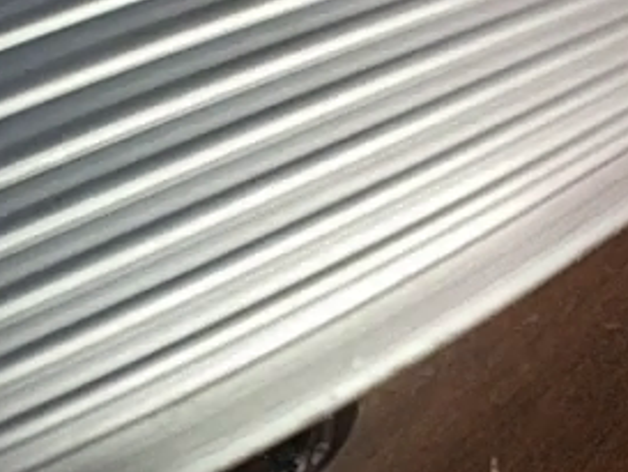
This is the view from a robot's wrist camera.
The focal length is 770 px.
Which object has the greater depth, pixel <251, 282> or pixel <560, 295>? pixel <560, 295>
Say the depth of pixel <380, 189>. 70mm
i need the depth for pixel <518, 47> 76mm
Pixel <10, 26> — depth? 54mm
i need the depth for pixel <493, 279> 76mm
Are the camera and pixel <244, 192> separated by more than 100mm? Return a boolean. false
